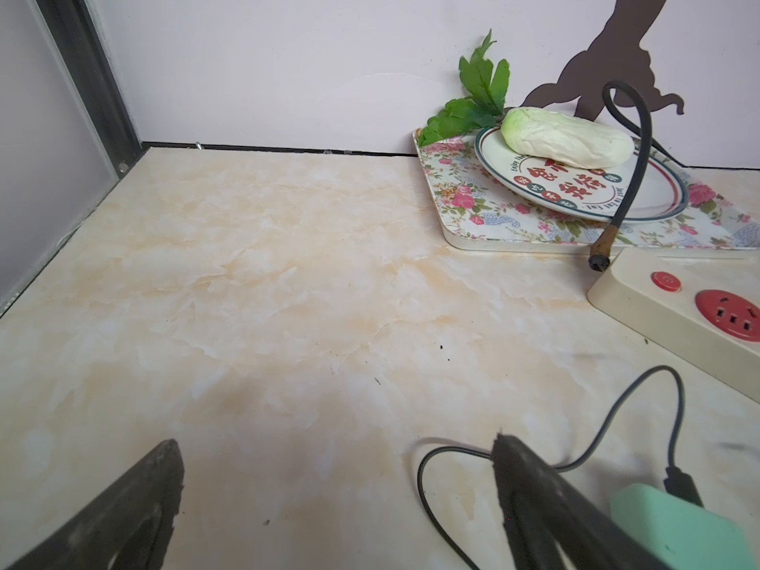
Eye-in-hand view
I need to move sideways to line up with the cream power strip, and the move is 9.0 inches to the right.
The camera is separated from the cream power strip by 8.0 inches.
